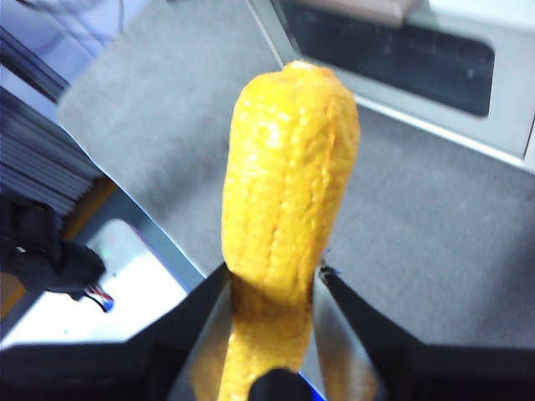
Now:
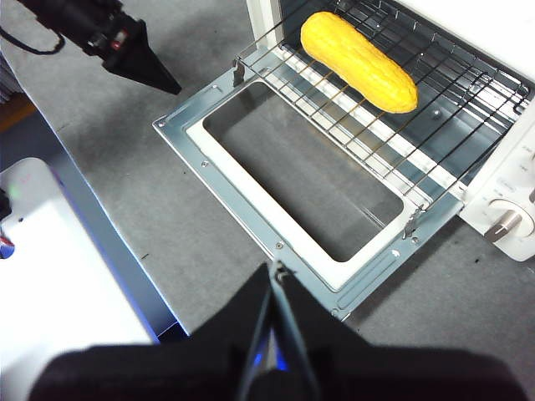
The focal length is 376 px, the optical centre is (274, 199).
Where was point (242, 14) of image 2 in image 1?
[262, 46]
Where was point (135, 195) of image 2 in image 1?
[204, 229]
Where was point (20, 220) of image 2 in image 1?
[114, 275]
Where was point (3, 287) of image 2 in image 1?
[110, 337]
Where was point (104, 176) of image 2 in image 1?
[174, 220]
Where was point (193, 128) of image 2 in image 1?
hidden
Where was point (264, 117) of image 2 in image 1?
hidden
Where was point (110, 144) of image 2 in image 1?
[174, 191]
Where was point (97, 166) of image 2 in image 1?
[167, 213]
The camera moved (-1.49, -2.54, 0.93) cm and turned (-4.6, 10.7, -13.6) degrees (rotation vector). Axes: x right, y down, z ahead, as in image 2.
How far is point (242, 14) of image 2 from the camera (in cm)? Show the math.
In image 1: (262, 46)
Lens distortion: small
With the camera's turn undone = (262, 46) rotated by (4.6, -10.7, 13.6) degrees = (232, 0)
Disparity in y = 0 - 14 = -14 px
Pixels from centre = 0 - 199 = -199 px
Depth = (focal length * move down - pixels from centre * move ahead) / disparity = (376 * (-2.54) - (-199) * 0.93) / (-14) = (-955.04 - (-185.07)) / (-14) = -769.97 / (-14) = 55.0 cm
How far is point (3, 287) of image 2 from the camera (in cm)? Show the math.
In image 1: (110, 337)
Lens distortion: small
With the camera's turn undone = (110, 337) rotated by (4.6, -10.7, 13.6) degrees = (-5, 263)
Disparity in y = 263 - 287 = -24 px
Pixels from centre = 263 - 199 = 64 px
Depth = (focal length * move down - pixels from centre * move ahead) / disparity = (376 * (-2.54) - 64 * 0.93) / (-24) = (-955.04 - 59.52) / (-24) = -1014.56 / (-24) = 42.3 cm
